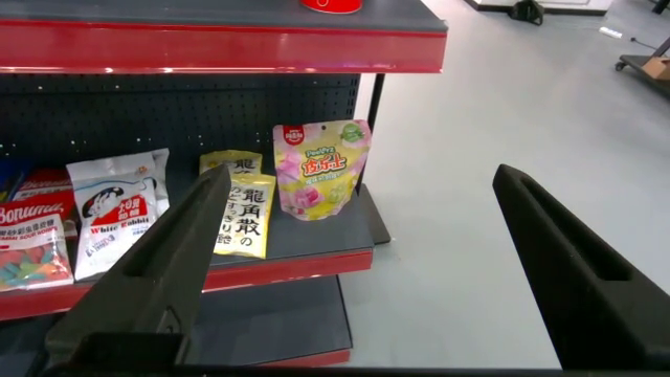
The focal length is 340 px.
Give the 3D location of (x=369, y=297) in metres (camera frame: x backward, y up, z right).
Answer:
(-1.184, -0.368, 0.118)

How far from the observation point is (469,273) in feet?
4.27

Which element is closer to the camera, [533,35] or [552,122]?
[552,122]

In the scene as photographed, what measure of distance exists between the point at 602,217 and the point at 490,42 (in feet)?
5.69

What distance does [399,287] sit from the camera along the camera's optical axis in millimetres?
1225

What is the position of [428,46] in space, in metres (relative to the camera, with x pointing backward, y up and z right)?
(-0.352, 0.148, 0.097)

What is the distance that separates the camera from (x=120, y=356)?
60 millimetres

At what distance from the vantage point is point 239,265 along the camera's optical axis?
24.28 inches

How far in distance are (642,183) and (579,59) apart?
1423mm

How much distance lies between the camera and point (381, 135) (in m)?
1.80

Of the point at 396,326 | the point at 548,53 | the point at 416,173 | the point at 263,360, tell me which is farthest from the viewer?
the point at 548,53

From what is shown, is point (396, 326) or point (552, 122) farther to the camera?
point (552, 122)

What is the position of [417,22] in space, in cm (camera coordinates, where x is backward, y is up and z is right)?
(-34.8, 17.1, 8.4)

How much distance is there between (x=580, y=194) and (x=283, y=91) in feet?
5.47

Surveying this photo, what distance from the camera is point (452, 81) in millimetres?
2261

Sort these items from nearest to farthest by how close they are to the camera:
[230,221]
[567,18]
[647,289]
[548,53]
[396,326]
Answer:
1. [647,289]
2. [230,221]
3. [396,326]
4. [548,53]
5. [567,18]

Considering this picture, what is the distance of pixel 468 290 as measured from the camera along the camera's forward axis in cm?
125.4

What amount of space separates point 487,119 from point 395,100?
0.55m

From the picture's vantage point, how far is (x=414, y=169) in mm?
1664

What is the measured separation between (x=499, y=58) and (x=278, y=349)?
259.1 centimetres

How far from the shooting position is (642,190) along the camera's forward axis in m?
1.79

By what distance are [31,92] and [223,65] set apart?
0.53 metres

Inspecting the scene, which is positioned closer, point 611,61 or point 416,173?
point 416,173
